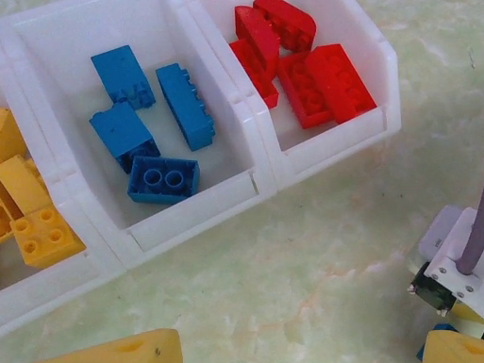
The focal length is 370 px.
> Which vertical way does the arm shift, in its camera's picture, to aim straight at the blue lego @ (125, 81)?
Up
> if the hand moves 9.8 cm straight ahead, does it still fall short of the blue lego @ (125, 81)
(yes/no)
Yes
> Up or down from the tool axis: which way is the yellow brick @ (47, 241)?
Down
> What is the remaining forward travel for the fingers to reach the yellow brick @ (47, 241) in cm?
About 13.0 cm
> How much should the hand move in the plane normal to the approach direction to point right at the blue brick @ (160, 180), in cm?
10.8 cm left, 4.5 cm down
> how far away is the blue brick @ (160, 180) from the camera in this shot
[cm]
About 27.9 cm
